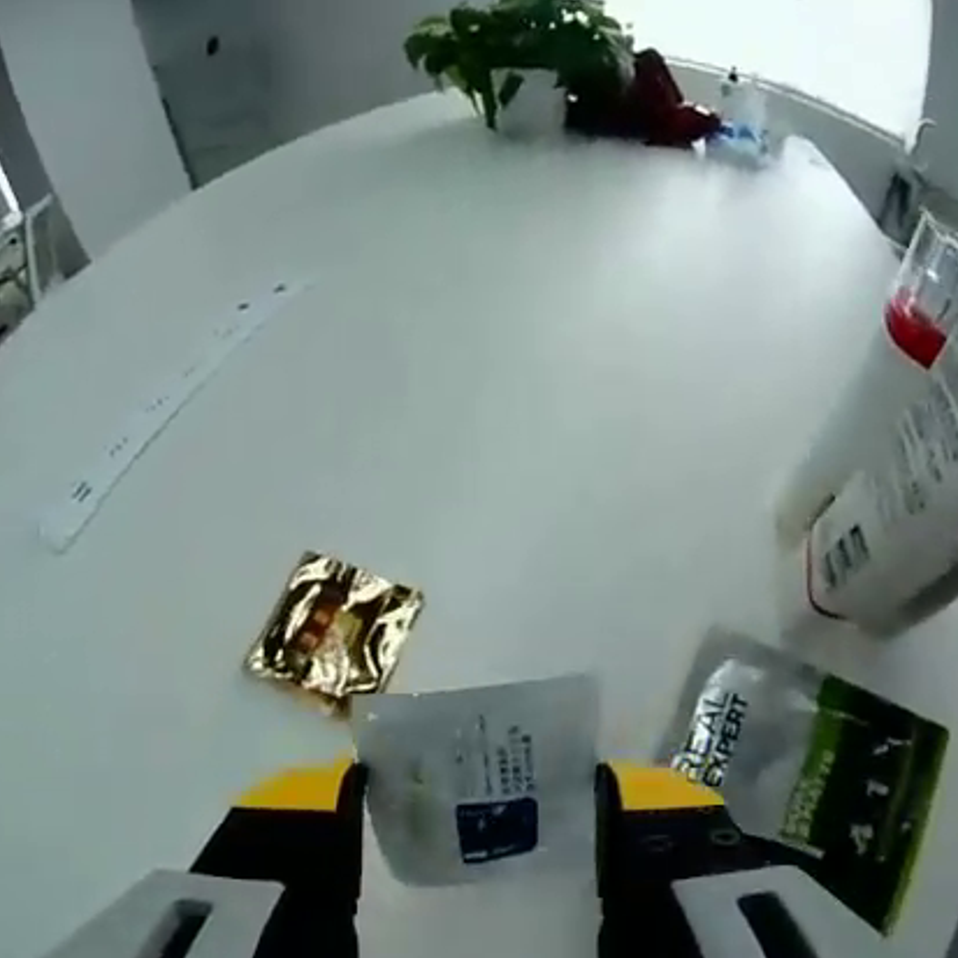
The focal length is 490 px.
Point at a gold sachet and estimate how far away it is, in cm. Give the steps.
Position in the image: (337, 625)
Endpoints: (310, 692), (360, 569)
Size in pixels = sqrt((360 - 310)**2 + (692 - 569)**2) = 133 px
True size ~ 5.8 cm
Distance = focal length * true size / size in pixels = 490 * 5.8 / 133 = 21.4 cm
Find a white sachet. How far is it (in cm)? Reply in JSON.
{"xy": [476, 775], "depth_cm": 11.2}
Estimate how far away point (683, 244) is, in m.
0.354
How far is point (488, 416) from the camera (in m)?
0.257
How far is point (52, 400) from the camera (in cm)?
34.7
